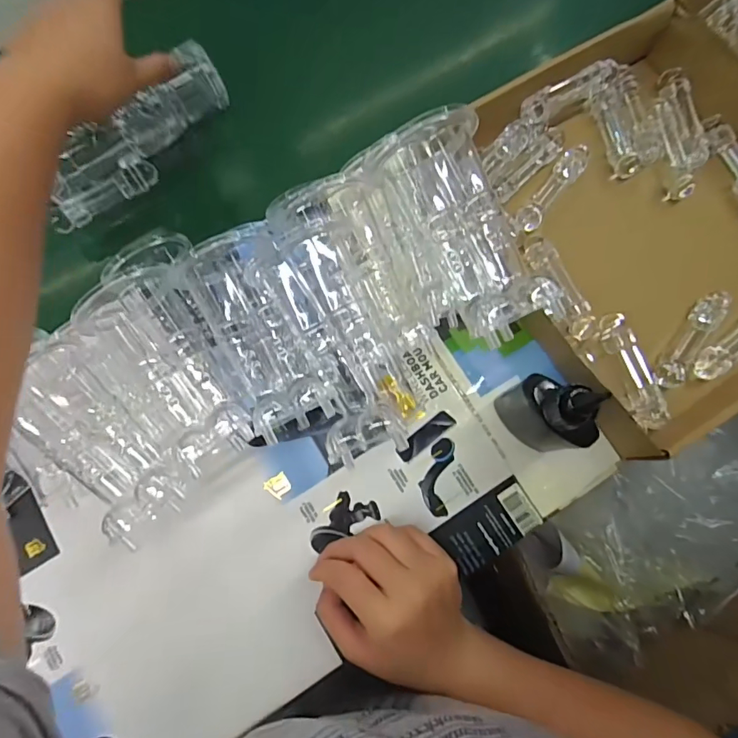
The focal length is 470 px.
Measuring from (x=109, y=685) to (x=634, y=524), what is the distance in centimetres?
57.9

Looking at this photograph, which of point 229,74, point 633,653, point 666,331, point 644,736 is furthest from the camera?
point 229,74

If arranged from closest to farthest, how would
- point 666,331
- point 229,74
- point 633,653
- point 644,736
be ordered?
point 644,736 → point 666,331 → point 633,653 → point 229,74

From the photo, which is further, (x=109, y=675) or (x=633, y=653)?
(x=633, y=653)

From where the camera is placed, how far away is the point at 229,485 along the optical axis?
1.225ft

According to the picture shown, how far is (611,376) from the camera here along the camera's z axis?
15.29 inches

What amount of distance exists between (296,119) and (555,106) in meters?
0.411

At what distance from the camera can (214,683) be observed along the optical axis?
1.128ft

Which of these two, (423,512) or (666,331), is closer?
(423,512)

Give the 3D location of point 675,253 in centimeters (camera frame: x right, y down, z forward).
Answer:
(28.4, -10.7, 43.8)

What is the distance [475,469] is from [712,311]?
236 mm

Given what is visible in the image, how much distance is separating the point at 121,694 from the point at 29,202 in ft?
1.086

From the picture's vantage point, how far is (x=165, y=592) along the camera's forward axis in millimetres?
360

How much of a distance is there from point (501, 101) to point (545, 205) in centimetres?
9.4

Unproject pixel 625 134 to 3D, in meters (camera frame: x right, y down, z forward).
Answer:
(0.230, -0.210, 0.425)

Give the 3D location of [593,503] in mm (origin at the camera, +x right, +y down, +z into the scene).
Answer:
(288, 173, 609)

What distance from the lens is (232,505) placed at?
372 mm

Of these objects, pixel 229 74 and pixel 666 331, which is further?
pixel 229 74

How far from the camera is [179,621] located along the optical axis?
1.168 ft

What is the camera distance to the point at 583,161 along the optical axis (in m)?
0.419

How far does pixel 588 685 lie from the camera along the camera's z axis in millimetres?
356

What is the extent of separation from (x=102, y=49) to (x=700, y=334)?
48.2 centimetres

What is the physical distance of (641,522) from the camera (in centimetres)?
59.8
